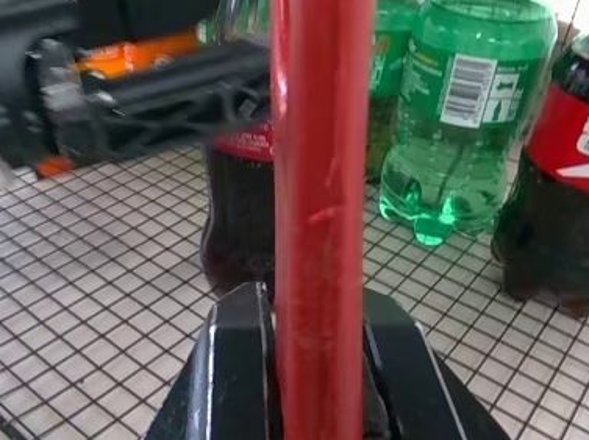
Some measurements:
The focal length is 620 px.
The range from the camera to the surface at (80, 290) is 269 millimetres.
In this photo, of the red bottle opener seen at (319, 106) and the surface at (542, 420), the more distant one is the surface at (542, 420).
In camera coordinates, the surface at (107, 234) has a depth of 307 millimetres.
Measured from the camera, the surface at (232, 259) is 260 millimetres away.
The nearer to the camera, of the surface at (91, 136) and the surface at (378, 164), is the surface at (91, 136).
